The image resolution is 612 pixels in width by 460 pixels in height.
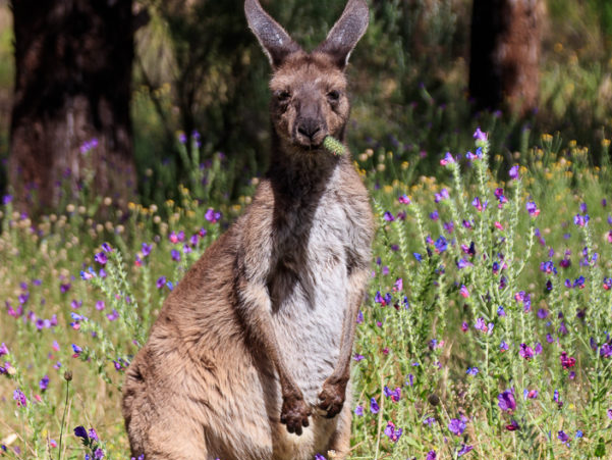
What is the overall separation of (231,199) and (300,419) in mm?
9013

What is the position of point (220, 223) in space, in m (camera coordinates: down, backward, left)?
(-0.04, -13.39, 0.58)

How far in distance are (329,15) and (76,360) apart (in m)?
7.78

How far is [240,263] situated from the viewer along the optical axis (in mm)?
7640

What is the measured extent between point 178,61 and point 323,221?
1149 centimetres

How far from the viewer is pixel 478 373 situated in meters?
7.63

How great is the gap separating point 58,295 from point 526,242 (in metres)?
2.88

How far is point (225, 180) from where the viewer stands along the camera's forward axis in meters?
15.3

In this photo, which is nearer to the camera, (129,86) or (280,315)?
(280,315)

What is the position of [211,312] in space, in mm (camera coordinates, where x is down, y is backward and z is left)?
(325, -7777, 373)

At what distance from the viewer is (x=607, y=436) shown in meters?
7.39

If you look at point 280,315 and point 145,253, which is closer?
point 280,315

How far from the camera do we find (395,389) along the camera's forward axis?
8205 mm

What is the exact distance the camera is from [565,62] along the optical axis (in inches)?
982

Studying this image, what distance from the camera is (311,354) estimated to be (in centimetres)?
778

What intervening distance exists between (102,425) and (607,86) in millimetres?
11037

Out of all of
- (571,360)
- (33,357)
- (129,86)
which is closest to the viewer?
(571,360)

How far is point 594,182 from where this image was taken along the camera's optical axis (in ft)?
40.7

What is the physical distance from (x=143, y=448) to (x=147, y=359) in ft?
1.45

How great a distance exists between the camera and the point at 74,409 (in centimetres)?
988

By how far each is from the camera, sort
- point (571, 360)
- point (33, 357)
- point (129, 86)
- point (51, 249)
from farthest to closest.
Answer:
point (129, 86) > point (51, 249) > point (33, 357) > point (571, 360)

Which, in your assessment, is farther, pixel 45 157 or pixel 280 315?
pixel 45 157

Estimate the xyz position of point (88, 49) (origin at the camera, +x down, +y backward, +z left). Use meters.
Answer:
(-1.34, -14.72, 1.62)
